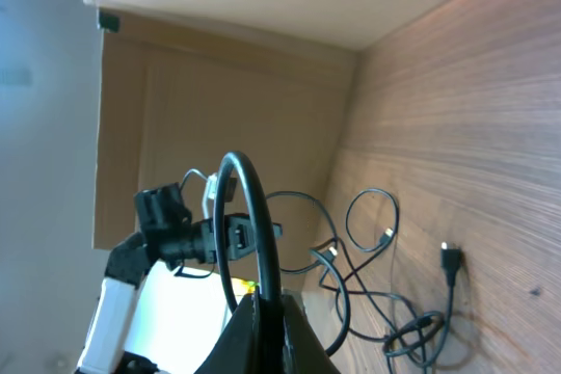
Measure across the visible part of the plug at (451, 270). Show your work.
Real size ≈ 4.5 cm
Endpoints: (451, 246), (451, 286)
Size in the image = 286 - 246 = 40 px
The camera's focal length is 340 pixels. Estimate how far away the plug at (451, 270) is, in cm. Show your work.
Distance = focal length * real size / size in the image = 340 * 4.5 / 40 = 38.2 cm
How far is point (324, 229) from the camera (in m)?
1.008
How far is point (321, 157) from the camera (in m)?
1.056
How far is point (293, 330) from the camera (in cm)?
7.0
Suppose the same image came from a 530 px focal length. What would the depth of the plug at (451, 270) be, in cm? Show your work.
Distance = focal length * real size / size in the image = 530 * 4.5 / 40 = 59.6 cm
